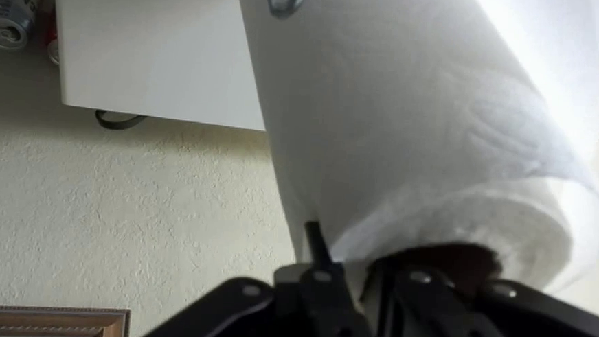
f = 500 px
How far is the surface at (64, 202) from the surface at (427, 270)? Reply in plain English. 54.7 cm
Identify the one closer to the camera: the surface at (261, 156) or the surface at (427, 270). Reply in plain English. Looks like the surface at (427, 270).
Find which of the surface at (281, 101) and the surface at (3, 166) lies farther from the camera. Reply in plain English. I think the surface at (3, 166).
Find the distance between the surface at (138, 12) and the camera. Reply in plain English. I'd estimate 42.9 cm.
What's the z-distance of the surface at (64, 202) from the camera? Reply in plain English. 58.0 cm.
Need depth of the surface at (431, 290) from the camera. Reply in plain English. Somewhere near 12.4 cm.
